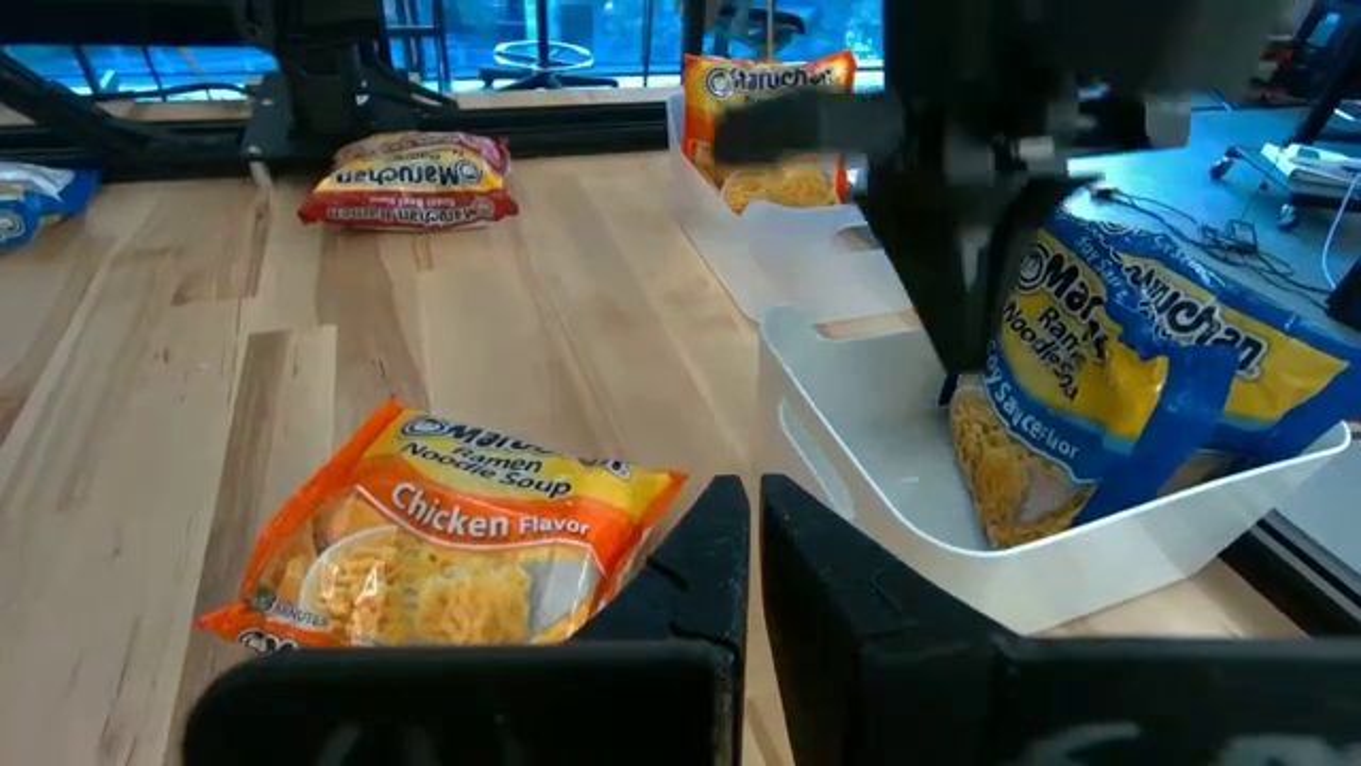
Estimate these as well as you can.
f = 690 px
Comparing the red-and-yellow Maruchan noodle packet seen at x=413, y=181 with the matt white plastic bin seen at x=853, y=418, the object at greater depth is the red-and-yellow Maruchan noodle packet.
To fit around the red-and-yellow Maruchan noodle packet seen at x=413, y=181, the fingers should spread 12 cm.
